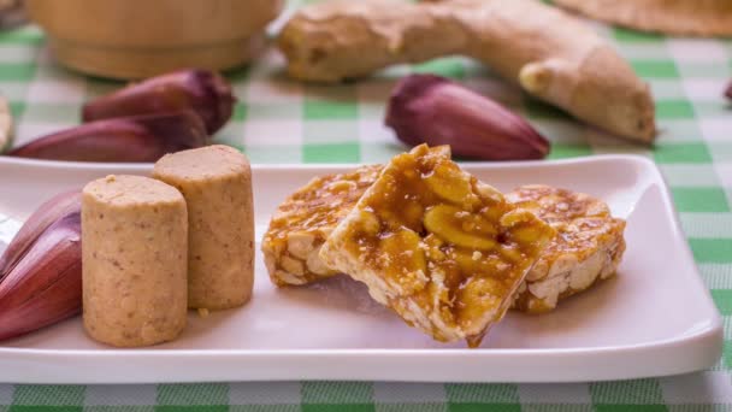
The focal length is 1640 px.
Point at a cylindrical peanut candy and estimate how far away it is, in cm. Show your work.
Location: (134, 260)
Endpoints: (130, 176), (136, 346)
Size in the image = sqrt((136 - 130)^2 + (346 - 176)^2) = 170 px
True size: about 4.0 cm
Distance from the camera = focal length * true size / size in the image = 1640 * 4.0 / 170 = 38.6 cm
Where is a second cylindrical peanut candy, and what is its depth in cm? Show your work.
Location: (216, 223)
Endpoints: (205, 147), (228, 307)
Size in the image = sqrt((228 - 205)^2 + (307 - 147)^2) = 162 px
True size: about 4.0 cm
Distance from the camera = focal length * true size / size in the image = 1640 * 4.0 / 162 = 40.5 cm
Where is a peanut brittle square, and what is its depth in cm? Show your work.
Location: (438, 246)
Endpoints: (352, 212), (523, 280)
Size in the image = sqrt((523 - 352)^2 + (280 - 212)^2) = 184 px
True size: about 4.4 cm
Distance from the camera = focal length * true size / size in the image = 1640 * 4.4 / 184 = 39.2 cm
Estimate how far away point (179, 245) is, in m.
0.39
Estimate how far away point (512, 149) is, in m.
0.51
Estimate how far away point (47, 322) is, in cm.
39.6
